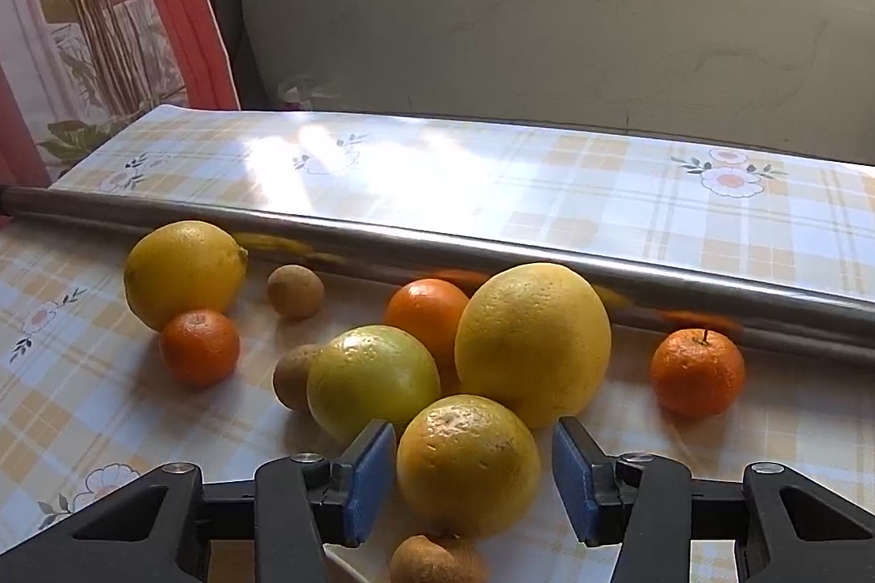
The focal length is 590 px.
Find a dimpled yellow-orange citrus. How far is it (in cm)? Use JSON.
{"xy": [468, 467], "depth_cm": 16.9}
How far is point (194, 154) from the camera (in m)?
0.46
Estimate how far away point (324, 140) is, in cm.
43.5
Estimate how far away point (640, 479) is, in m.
0.09
